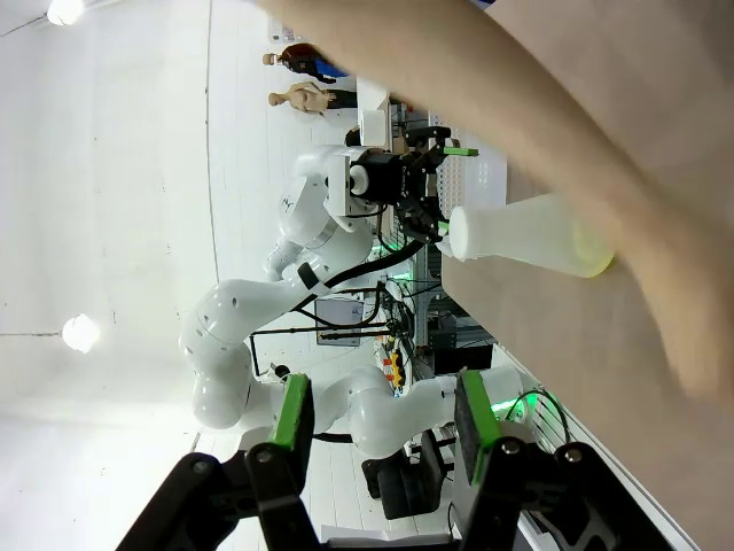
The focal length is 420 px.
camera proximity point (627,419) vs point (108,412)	point (627,419)
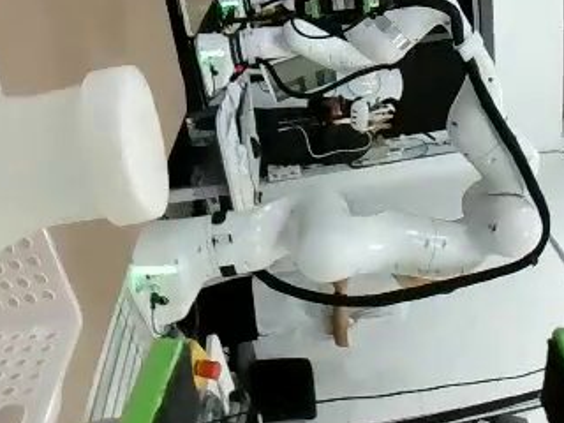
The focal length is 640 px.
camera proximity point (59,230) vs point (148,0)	point (59,230)
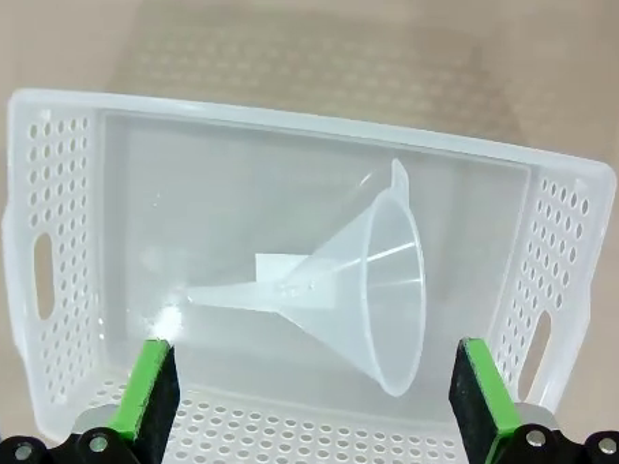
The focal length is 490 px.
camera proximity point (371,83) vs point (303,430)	point (371,83)
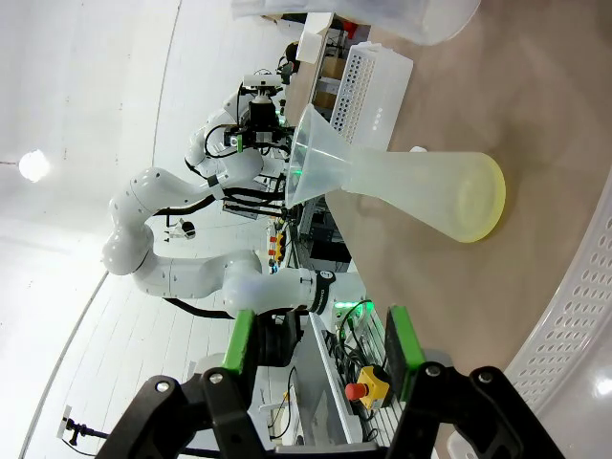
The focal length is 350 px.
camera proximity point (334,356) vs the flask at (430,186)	the flask at (430,186)
